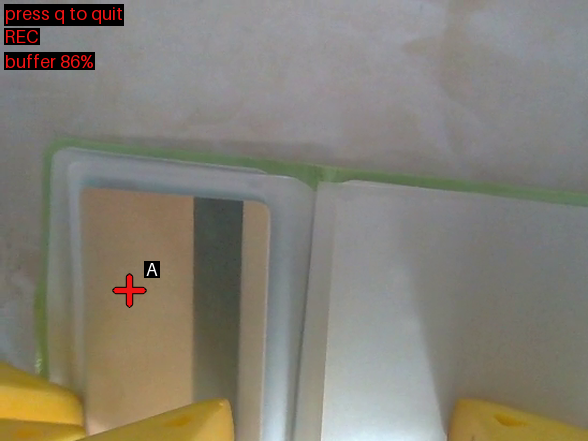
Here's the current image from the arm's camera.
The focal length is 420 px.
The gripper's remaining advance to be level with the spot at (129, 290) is 2.1 centimetres.
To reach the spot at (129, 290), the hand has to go left.
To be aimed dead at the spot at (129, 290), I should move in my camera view up.
